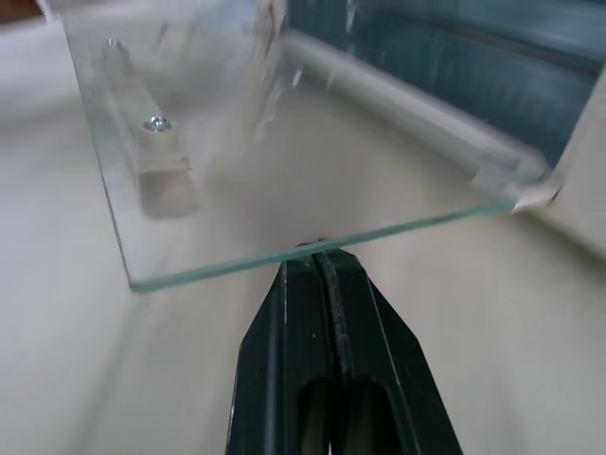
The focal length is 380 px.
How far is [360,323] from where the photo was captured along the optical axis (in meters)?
0.065

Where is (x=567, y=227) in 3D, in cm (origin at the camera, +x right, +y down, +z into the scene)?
(11.0, 0.0, 15.1)

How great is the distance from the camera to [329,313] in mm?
68

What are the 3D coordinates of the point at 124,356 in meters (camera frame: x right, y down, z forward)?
(-0.068, 0.051, 0.146)

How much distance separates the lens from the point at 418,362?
61 mm

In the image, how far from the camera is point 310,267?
8.0 cm

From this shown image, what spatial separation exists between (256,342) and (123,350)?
4.22 inches

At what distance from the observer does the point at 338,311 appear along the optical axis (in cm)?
6.7

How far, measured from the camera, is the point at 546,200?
0.148 m

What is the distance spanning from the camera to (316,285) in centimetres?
7.4

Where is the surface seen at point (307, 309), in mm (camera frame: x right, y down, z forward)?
(2, 15, 68)

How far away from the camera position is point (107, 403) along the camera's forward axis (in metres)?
0.136

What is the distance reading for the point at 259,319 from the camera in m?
0.071
